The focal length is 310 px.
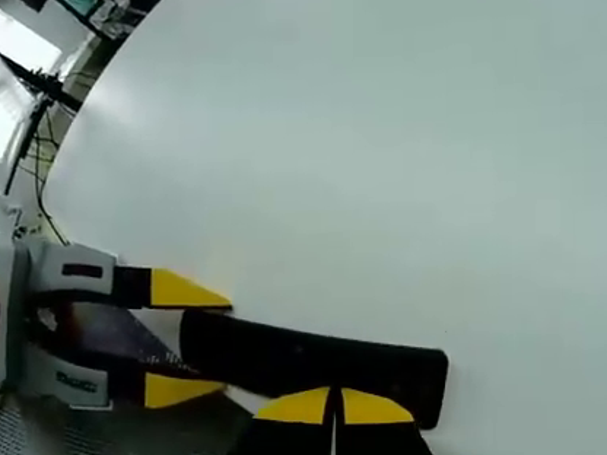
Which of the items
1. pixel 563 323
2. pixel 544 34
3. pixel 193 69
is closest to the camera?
pixel 563 323

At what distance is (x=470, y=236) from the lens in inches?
5.30

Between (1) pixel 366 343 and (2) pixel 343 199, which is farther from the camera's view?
(2) pixel 343 199

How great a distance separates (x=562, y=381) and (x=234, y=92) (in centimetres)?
31.4

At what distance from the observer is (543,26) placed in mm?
141

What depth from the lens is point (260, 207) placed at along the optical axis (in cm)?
19.9

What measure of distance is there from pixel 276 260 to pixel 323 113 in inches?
4.09

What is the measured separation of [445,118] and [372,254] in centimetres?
9.1

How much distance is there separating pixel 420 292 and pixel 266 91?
19.5cm

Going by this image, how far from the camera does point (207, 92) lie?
11.01 inches

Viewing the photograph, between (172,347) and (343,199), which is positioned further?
(172,347)

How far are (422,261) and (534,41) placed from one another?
185 millimetres

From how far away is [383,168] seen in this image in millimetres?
168

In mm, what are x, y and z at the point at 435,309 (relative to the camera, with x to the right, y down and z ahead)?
(62, 39, 132)

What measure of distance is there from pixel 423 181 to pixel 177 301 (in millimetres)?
150

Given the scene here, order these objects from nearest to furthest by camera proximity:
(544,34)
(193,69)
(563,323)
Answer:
(563,323) → (544,34) → (193,69)

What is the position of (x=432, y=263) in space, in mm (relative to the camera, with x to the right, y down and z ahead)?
(63, 17, 140)

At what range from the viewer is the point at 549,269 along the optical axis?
4.36 inches

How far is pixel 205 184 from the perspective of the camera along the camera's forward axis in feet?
0.763

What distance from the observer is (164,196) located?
256 millimetres

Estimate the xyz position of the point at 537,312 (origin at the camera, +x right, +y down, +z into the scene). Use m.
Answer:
(0.108, 0.039, 0.108)

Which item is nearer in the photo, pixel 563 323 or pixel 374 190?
pixel 563 323

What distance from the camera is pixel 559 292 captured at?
0.105 m
